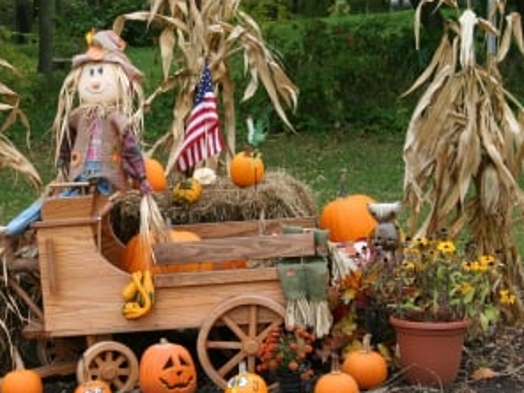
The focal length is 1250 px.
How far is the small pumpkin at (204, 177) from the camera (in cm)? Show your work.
Opposite edges: (192, 176), (217, 176)
Physical span: about 13.4 cm
Span in the image = 217 - 192 = 25 px
Depth = focal length * physical span / span in the image = 1250 * 13.4 / 25 = 670.0 cm
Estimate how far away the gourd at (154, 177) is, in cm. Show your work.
Opposite edges: (152, 158), (158, 192)
Physical span: about 18.3 cm
Span in the image = sqrt((158 - 152)^2 + (192 - 158)^2) = 35 px
Depth = focal length * physical span / span in the image = 1250 * 18.3 / 35 = 653.6 cm
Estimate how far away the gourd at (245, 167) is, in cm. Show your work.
Opposite edges: (246, 151), (246, 187)
Physical span: about 19.2 cm
Span in the image = 187 - 151 = 36 px
Depth = focal length * physical span / span in the image = 1250 * 19.2 / 36 = 666.7 cm
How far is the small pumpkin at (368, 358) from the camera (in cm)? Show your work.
Opposite edges: (351, 349), (383, 383)
Physical span: about 19.7 cm
Span in the image = sqrt((383 - 351)^2 + (383 - 349)^2) = 47 px
Depth = focal length * physical span / span in the image = 1250 * 19.7 / 47 = 523.9 cm
